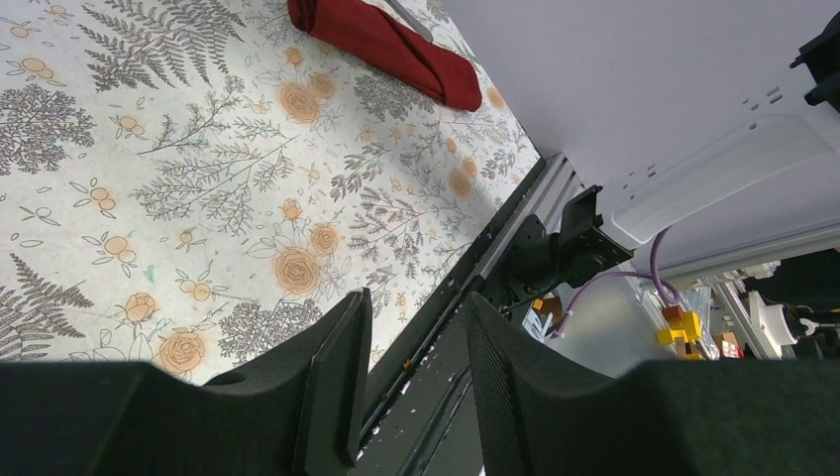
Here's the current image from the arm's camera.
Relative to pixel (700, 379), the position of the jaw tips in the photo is higher.
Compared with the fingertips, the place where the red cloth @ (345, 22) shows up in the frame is higher.
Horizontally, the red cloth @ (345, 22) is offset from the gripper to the left.
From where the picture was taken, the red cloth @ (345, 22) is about 47 centimetres away.
